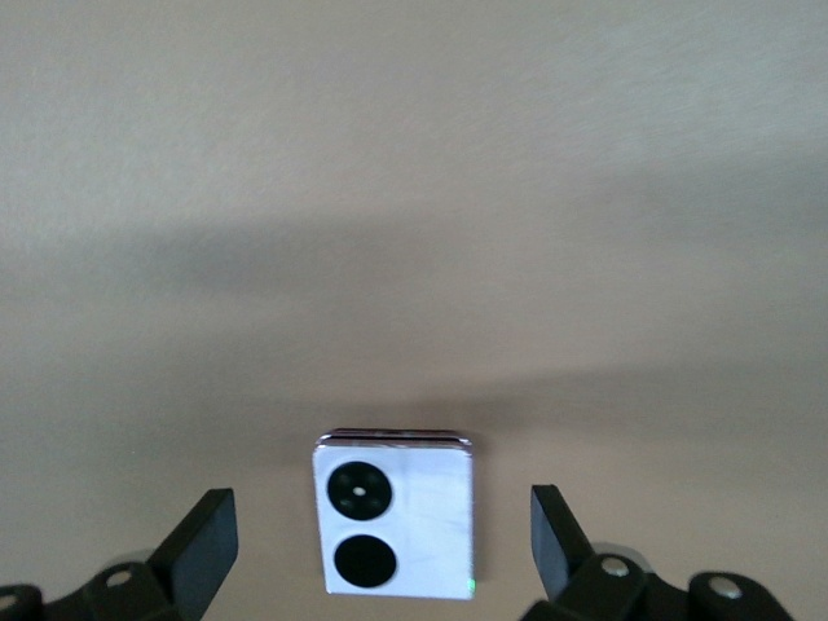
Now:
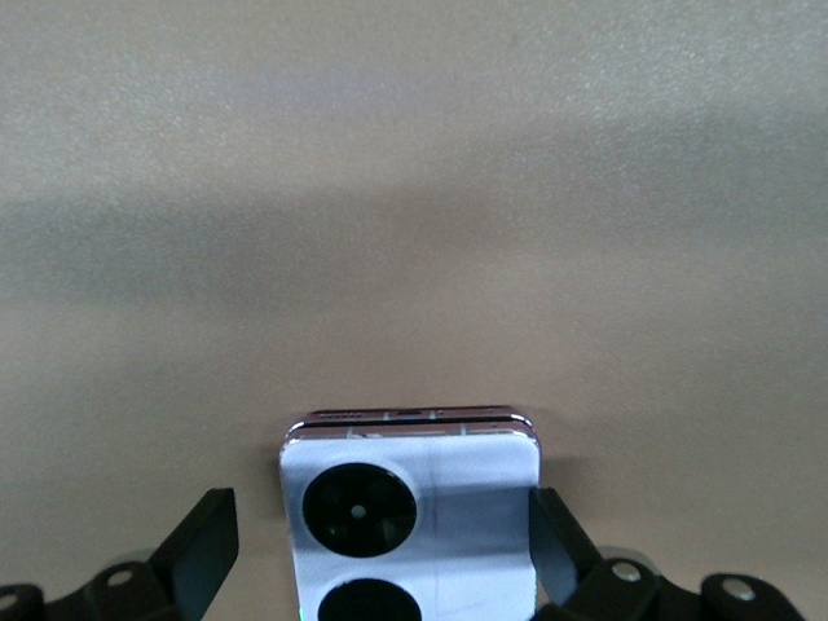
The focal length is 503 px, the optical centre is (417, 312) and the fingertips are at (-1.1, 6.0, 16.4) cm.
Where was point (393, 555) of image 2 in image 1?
[381, 521]
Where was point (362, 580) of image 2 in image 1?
[361, 535]
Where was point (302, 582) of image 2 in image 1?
[324, 535]
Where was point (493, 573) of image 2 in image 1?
[442, 537]
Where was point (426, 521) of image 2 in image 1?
[400, 500]
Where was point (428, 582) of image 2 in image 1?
[402, 540]
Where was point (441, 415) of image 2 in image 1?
[412, 435]
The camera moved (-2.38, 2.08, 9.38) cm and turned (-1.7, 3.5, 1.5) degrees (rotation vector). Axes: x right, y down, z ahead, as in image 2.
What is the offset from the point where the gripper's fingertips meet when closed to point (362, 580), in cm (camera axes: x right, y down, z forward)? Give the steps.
Same point in image 1: (361, 535)
Lens distortion: small
With the camera's turn undone = (361, 535) rotated by (1.7, -3.5, -1.5) degrees = (336, 521)
Shift in y = 521 - 580 = -59 px
Pixels from centre = 521 - 312 = 209 px
Depth = (focal length * move down - pixels from centre * move ahead) / shift = (503 * 2.08 - 209 * 9.38) / (-59) = (1046.24 - 1960.42) / (-59) = -914.18 / (-59) = 15.5 cm
Right of the camera = (x - centre x) * depth / focal length = (362 - 417) * 15.5 / 503 = -1.7 cm
Down from the camera = (y - centre y) * depth / focal length = (580 - 312) * 15.5 / 503 = 8.3 cm
From the fingertips = (right, down, depth) - fingertips = (-1.7, 8.3, 15.5) - (-1.1, 6.0, 16.4) = (-0.6, 2.3, -0.9) cm
Between the fingers? no
